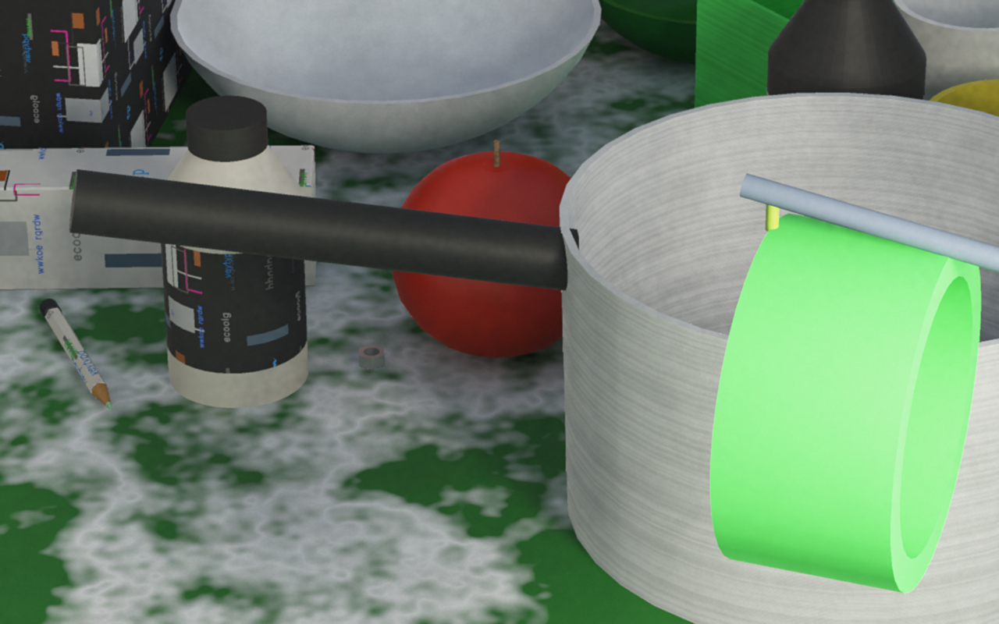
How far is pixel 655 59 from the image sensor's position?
1.58m

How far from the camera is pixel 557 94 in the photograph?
1.55 meters

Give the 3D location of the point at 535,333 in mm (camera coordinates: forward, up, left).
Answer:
(1309, -8, -14)

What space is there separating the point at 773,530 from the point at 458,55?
0.70m

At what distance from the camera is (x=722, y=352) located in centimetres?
111.7

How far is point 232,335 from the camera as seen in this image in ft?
4.24

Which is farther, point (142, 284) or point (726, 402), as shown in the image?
point (142, 284)

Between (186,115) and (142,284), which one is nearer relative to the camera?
(186,115)

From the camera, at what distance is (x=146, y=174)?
1377 mm

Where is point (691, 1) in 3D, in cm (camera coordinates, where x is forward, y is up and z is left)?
(162.8, 14.6, -9.1)

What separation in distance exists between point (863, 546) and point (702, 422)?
25.2cm

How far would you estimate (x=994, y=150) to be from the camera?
1262mm

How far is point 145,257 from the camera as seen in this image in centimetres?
138.2

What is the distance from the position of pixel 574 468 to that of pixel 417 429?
0.317 feet

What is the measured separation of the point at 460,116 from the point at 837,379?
0.59 m

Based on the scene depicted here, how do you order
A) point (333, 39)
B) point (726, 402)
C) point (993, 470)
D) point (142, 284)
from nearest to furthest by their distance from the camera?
point (726, 402) → point (993, 470) → point (142, 284) → point (333, 39)

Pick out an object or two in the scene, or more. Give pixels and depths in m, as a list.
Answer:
- bottle (228, 294): 1.282 m
- bowl (385, 64): 1.569 m

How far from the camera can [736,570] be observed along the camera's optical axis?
1.16 meters
